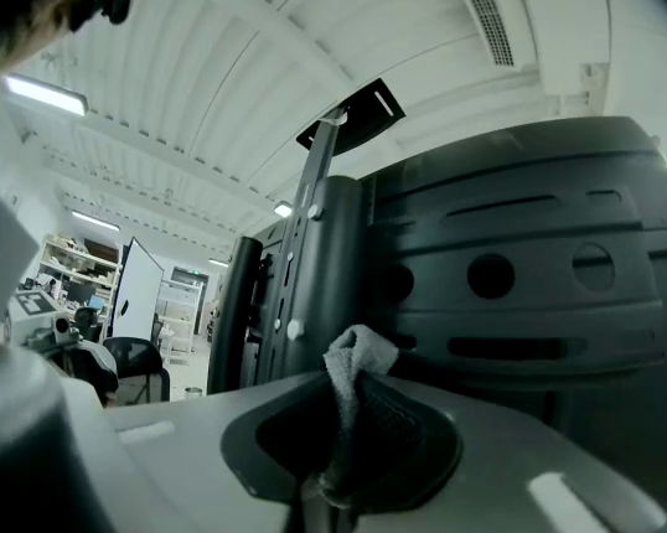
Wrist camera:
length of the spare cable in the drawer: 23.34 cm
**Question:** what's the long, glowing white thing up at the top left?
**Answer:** it's a ceiling light.

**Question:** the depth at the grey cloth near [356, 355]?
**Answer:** 100 millimeters

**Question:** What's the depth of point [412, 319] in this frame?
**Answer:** 116 millimeters

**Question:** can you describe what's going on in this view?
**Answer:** it's a tilted, wide-angle view of a bright white room that looks like a workshop or lab, with a gripper at the bottom holding a piece of grey fabric. a big dark panel with slots and round holes fills the right side. off to the left there are shelves full of stuff, a white board and a dark chair.

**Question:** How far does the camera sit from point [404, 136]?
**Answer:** 1380 millimeters

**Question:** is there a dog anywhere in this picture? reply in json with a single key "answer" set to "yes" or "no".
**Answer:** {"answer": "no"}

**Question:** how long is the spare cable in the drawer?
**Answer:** the spare cable in the drawer is 23.34 cm long.

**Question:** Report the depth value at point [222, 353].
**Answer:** 242 millimeters

